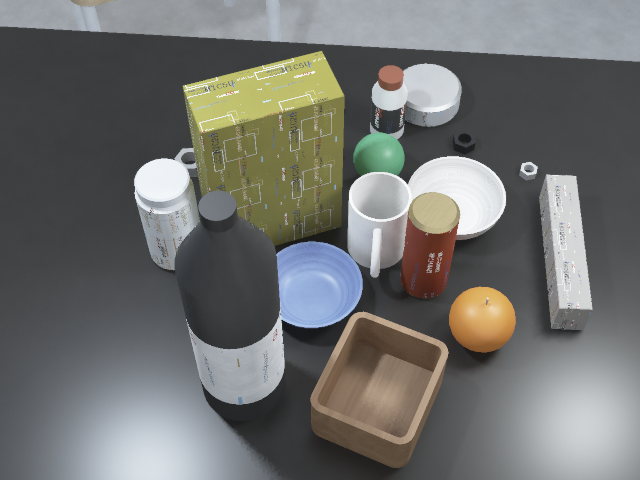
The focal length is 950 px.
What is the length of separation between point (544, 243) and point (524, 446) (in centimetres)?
25.2

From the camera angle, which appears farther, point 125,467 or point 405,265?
point 405,265

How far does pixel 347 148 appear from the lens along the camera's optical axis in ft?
3.909

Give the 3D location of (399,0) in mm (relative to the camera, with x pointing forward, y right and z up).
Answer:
(2494, 209, 629)

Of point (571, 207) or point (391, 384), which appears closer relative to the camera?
point (391, 384)

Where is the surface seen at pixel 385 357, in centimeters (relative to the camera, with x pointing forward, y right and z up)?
(101.9, 7.0, -12.6)

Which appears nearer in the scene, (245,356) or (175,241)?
(245,356)

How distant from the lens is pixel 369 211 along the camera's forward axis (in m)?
1.105

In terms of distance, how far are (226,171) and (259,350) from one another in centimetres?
20.1

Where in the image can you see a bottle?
(233, 310)

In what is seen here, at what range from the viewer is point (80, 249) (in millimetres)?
1105

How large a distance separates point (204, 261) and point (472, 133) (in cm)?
52.3

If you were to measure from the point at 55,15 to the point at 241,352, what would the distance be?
72.80 inches

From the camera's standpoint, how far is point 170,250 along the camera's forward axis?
1.048 m

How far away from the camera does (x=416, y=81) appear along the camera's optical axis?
120.9cm

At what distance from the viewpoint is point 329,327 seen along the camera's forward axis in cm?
104.4

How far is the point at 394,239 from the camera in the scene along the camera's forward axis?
3.435ft

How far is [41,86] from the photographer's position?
1.255m
